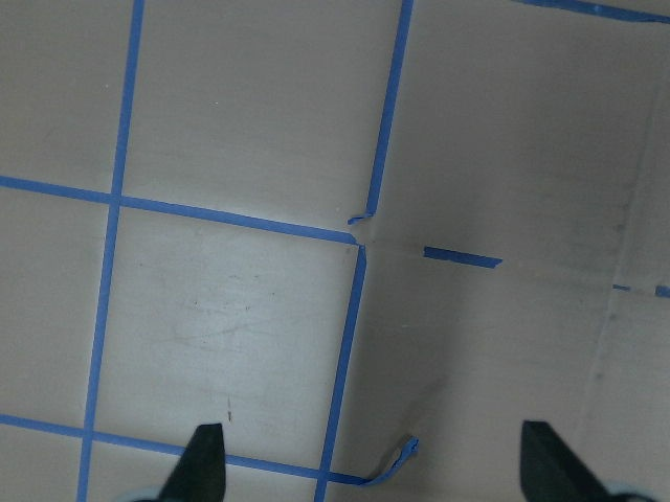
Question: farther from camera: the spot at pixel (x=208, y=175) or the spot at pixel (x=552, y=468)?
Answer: the spot at pixel (x=208, y=175)

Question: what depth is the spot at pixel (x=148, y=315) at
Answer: 47.4 centimetres

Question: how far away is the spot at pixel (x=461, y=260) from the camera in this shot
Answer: 45.9 centimetres

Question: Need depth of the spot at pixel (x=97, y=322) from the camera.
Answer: 47.6 centimetres

